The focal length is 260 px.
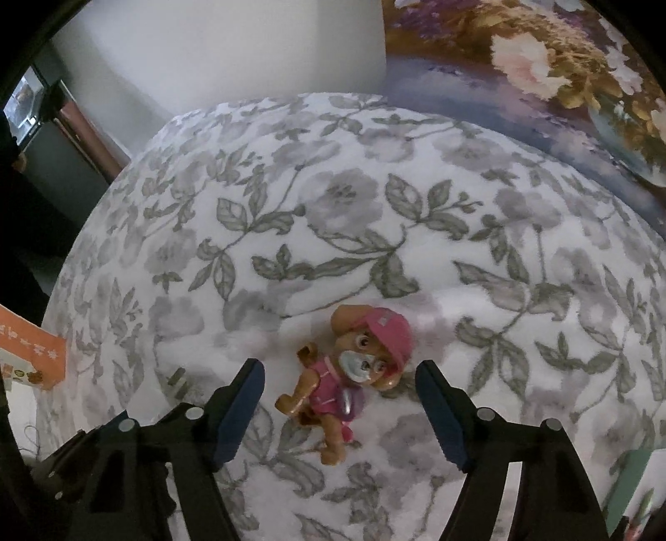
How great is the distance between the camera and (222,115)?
0.313 m

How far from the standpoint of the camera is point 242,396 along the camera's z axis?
88mm

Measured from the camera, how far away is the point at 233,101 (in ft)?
1.096

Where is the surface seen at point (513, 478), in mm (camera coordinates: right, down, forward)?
(106, 112, 95)

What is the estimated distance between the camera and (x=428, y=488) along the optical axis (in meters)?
0.106

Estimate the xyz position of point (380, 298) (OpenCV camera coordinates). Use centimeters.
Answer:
(2.6, 0.3, 15.4)

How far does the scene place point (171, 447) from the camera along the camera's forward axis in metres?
0.055

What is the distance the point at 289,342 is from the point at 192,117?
49.8cm

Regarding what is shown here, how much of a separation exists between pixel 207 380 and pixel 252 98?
42.3 cm

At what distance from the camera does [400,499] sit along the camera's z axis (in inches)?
4.18

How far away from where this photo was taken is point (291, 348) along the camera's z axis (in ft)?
0.483

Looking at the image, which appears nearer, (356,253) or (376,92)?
(356,253)

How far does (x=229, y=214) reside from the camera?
8.17 inches

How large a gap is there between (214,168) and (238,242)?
0.132 m

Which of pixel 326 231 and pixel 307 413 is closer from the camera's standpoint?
pixel 307 413

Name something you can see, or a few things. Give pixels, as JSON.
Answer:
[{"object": "orange box", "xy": [33, 354]}, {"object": "flower painting", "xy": [541, 63]}]

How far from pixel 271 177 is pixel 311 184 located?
0.045 m

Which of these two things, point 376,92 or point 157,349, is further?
point 376,92
